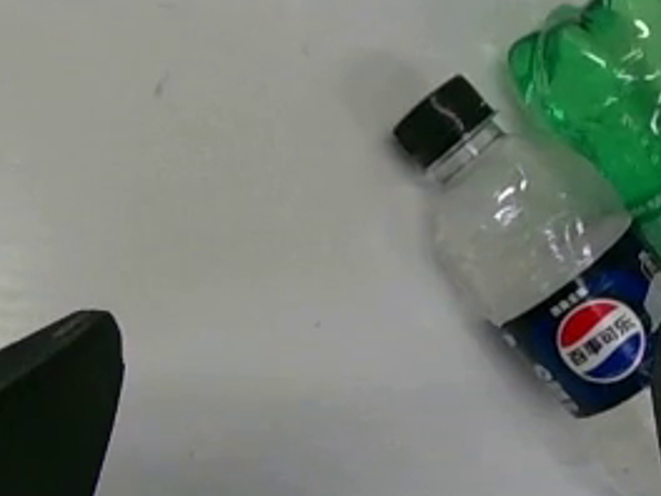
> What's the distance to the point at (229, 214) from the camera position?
30.2 centimeters
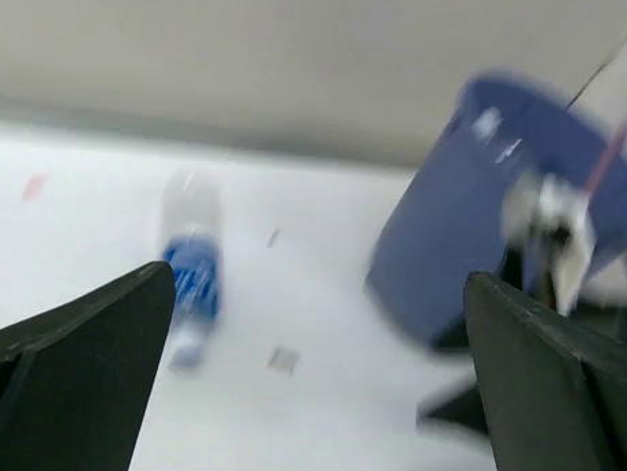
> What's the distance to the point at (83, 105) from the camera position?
66.1 centimeters
